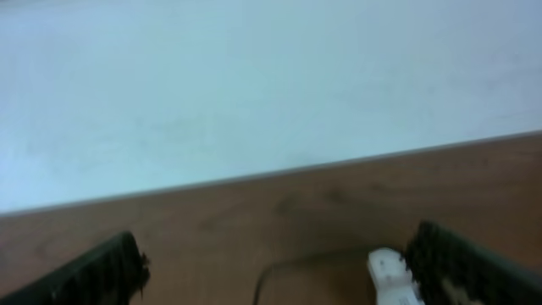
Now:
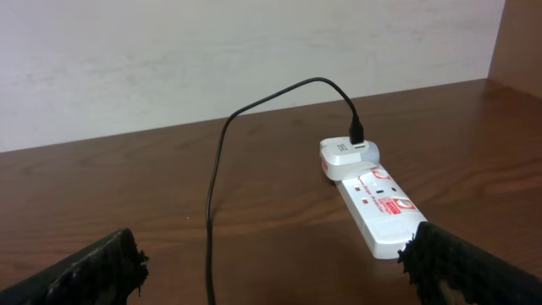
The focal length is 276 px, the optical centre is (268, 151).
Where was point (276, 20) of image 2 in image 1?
[313, 77]
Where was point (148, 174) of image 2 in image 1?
[172, 274]
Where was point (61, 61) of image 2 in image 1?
[62, 129]
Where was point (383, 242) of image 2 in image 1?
out of view
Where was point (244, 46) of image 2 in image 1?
[273, 105]
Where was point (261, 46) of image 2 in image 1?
[293, 104]
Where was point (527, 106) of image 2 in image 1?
out of view
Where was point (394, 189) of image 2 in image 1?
out of view
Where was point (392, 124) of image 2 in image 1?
[451, 211]
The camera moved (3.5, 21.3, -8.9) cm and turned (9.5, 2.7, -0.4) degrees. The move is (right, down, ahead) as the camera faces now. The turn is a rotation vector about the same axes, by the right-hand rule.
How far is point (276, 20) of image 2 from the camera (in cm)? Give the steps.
Same point in image 1: (313, 77)
Lens distortion: small
Without the rotation = (313, 77) rotated by (-9.5, -2.7, 0.4) degrees = (299, 125)
Parallax in y = 125 - 20 = 105 px
Pixels from centre = 125 - 151 = -26 px
Depth = (focal length · move down - pixels from centre · move ahead) / parallax = (276 · 21.3 - (-26) · (-8.9)) / 105 = (5878.8 - 231.4) / 105 = 5647.4 / 105 = 53.8 cm
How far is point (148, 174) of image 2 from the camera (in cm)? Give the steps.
Same point in image 1: (172, 274)
Lens distortion: small
Without the rotation = (172, 274) rotated by (-9.5, -2.7, 0.4) degrees = (146, 336)
Parallax in y = 336 - 174 = 162 px
Pixels from centre = 336 - 151 = 185 px
Depth = (focal length · move down - pixels from centre · move ahead) / parallax = (276 · 21.3 - 185 · (-8.9)) / 162 = (5878.8 - (-1646.5)) / 162 = 7525.3 / 162 = 46.5 cm
